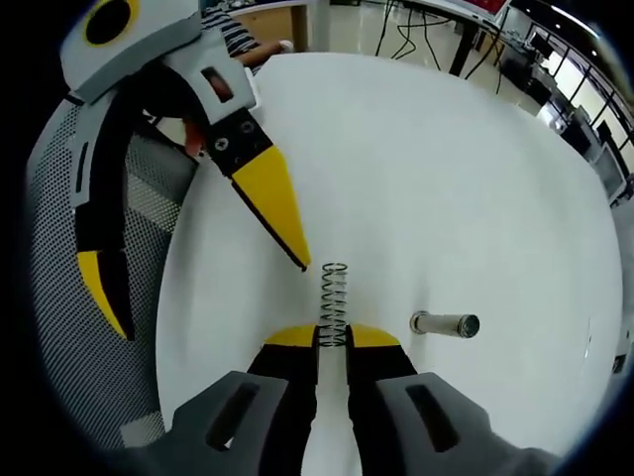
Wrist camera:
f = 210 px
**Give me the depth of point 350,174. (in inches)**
6.6

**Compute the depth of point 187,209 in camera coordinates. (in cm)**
15.9

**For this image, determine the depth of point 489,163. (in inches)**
7.0

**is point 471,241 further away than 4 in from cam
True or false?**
True.

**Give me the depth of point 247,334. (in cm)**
12.4

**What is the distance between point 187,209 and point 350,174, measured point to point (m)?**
0.147

